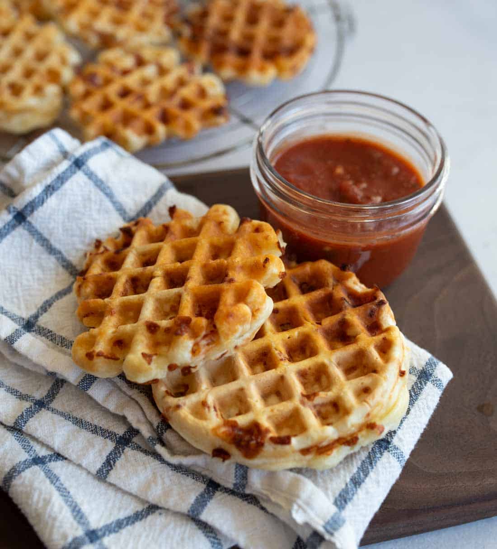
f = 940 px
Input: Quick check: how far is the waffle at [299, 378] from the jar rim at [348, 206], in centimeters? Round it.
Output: 7 cm.
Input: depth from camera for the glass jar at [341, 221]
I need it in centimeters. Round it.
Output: 35 cm.
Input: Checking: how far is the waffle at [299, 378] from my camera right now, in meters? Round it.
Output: 0.32 m.
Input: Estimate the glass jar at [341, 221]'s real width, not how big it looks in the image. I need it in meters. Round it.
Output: 0.07 m.
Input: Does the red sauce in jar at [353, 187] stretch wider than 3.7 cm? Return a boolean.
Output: True
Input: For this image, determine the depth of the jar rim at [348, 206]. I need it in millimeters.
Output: 345 mm.
